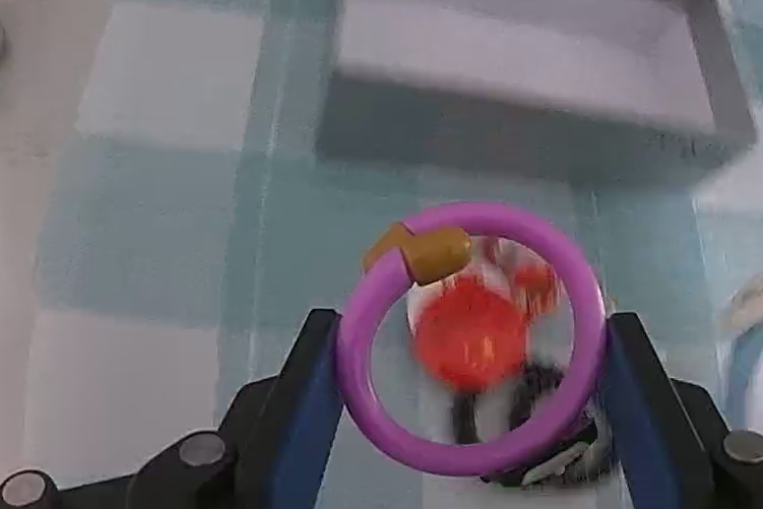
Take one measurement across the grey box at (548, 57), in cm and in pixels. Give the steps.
Physical size ≈ 19.1 cm
Endpoints: (334, 26), (743, 86)
Apparent size = √((743 − 334)² + (86 − 26)²) = 413 px
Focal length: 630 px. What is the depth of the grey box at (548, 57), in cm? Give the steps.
Distance from the camera = focal length × physical size ÷ apparent size = 630 × 19.1 ÷ 413 = 29.1 cm
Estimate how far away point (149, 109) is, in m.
0.235
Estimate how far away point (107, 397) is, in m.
0.181
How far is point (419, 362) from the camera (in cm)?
22.7
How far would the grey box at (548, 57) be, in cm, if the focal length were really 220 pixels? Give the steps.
Distance from the camera = focal length × physical size ÷ apparent size = 220 × 19.1 ÷ 413 = 10.2 cm
